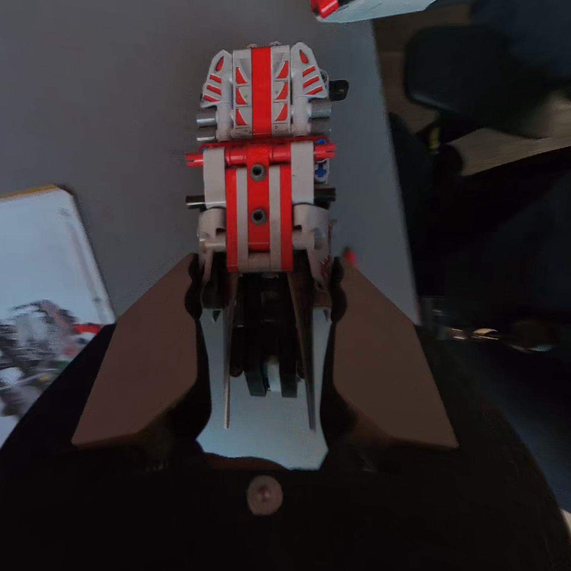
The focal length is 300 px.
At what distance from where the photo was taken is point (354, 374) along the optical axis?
3.02 inches

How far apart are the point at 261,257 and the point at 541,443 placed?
33.8 cm

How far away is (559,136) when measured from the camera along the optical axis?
4.384 ft

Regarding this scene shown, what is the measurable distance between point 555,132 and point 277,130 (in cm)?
174.9

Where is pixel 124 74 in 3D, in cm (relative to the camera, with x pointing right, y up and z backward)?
(-9.3, 12.1, -16.8)

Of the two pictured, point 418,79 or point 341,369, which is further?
point 418,79

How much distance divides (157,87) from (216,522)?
0.21m

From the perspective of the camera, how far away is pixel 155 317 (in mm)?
91

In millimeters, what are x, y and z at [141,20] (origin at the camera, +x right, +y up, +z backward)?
(-84, 154, -170)

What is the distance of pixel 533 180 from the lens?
306mm

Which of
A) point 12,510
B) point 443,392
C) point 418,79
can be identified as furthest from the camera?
point 418,79

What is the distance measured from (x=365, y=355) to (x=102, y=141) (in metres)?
0.18

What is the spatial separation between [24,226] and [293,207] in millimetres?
146

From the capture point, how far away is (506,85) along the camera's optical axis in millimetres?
347

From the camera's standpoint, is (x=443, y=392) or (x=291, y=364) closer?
(x=443, y=392)

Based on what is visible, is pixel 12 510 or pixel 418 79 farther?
pixel 418 79

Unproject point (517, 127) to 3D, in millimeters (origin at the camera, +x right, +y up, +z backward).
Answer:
(265, 182, -365)

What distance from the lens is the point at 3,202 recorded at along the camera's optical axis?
147mm

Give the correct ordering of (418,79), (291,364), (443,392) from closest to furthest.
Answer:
1. (443,392)
2. (291,364)
3. (418,79)

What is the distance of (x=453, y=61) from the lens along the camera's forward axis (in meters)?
0.32

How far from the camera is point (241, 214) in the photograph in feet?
0.36

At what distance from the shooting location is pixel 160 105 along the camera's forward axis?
17.7 cm

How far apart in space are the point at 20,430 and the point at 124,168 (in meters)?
0.15
